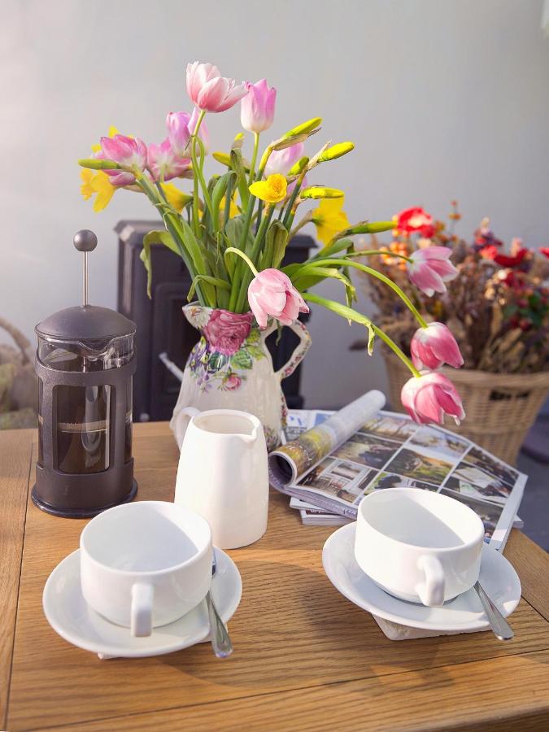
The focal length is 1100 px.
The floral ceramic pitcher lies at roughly 110.2 centimetres from the camera.
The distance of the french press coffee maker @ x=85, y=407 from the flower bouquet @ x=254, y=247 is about 22.8 centimetres.
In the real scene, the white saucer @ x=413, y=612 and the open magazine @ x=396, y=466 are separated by 29.9 centimetres, point to point.
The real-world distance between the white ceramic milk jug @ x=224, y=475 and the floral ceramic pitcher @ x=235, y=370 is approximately 16.7 centimetres.
